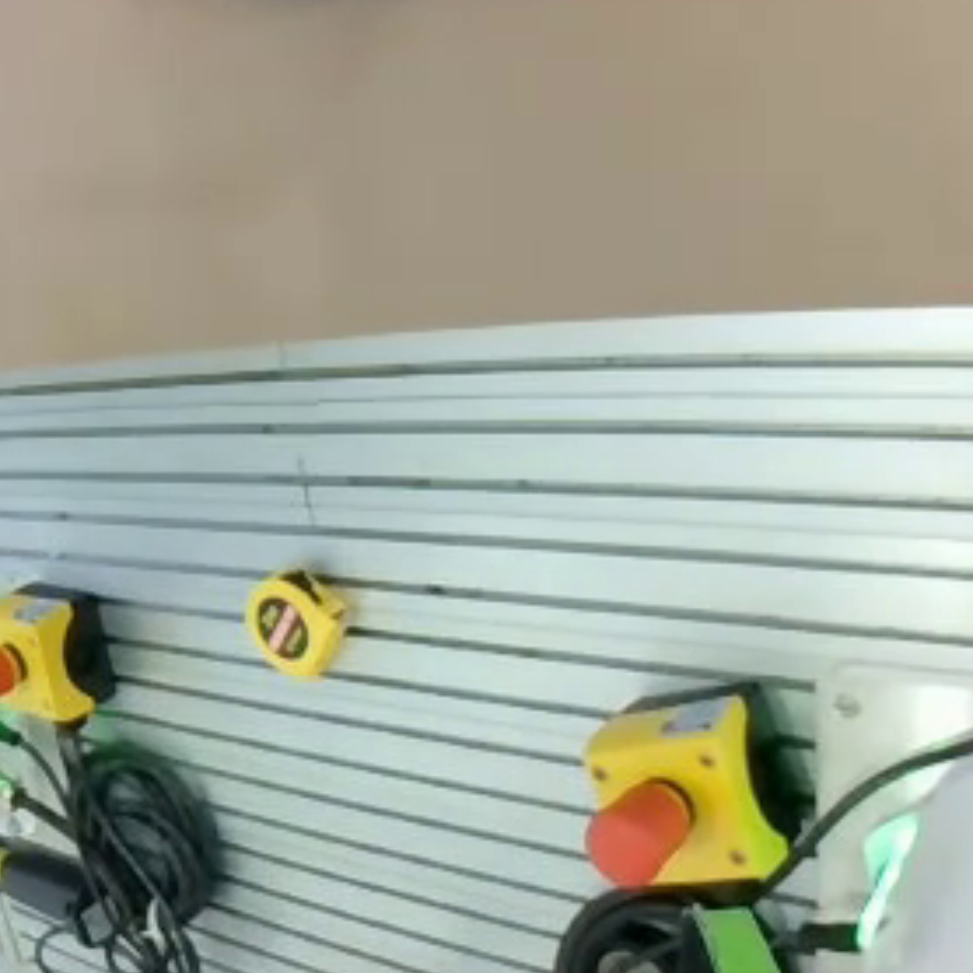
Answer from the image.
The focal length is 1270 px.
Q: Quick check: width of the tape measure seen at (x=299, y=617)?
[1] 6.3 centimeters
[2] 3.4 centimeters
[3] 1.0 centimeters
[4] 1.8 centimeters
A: [1] 6.3 centimeters
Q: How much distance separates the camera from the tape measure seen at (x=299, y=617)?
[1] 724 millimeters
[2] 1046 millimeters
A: [1] 724 millimeters
